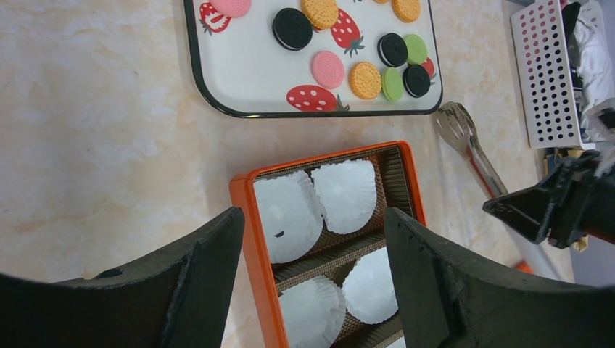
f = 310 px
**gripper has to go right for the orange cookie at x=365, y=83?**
Yes

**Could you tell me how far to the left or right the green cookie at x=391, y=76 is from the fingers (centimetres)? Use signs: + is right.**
10.4

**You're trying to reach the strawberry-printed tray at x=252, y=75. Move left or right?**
left

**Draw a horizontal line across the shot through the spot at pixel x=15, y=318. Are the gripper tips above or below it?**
Above

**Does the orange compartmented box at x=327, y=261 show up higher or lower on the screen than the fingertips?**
Lower

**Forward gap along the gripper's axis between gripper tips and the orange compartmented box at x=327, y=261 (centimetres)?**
5.5

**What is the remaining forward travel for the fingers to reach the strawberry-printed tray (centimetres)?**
21.0

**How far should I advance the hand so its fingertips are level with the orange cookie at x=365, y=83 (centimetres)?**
26.1

